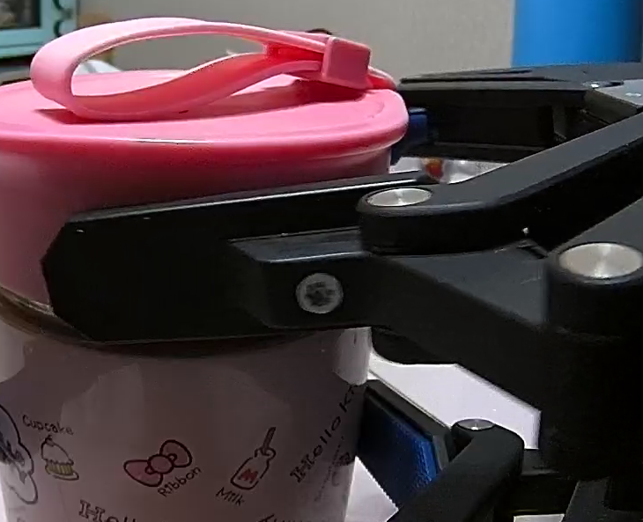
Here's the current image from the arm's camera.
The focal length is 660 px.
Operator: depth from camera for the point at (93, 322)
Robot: 0.086 m
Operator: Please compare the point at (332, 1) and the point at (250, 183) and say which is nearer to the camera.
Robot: the point at (250, 183)
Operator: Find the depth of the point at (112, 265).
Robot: 0.083 m
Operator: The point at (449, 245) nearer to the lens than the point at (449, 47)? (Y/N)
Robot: Y
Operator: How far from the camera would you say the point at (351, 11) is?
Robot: 1.036 m
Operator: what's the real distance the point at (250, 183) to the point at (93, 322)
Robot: 0.029 m
